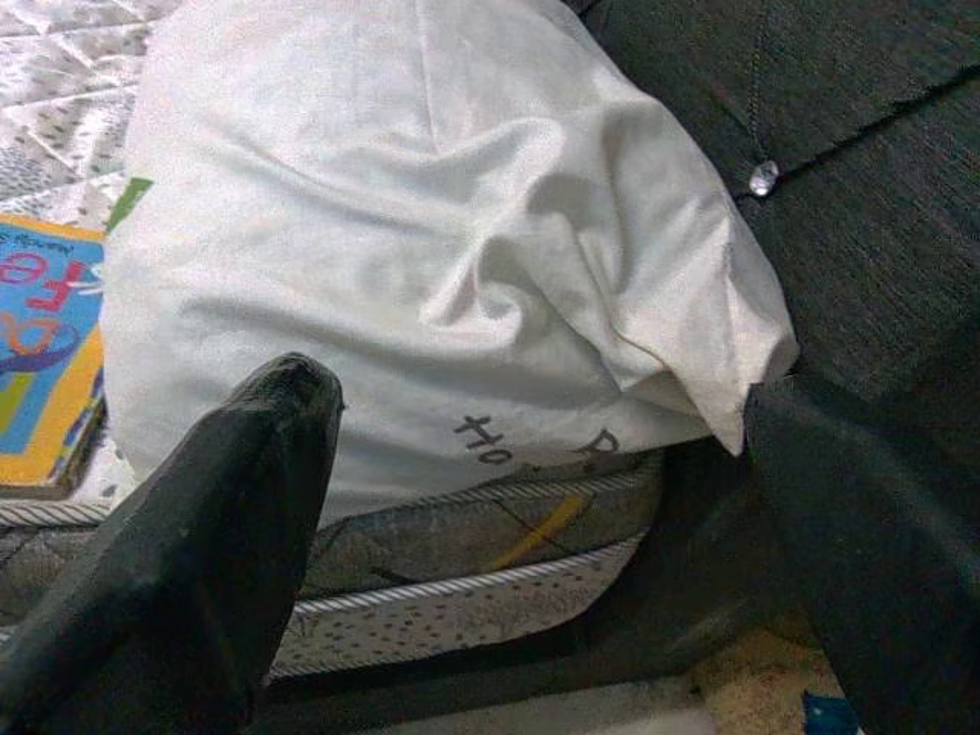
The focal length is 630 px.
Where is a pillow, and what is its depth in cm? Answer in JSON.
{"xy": [446, 247], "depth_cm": 27.3}
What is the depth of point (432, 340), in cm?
26.6
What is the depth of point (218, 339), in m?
0.267
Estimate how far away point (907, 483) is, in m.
0.067
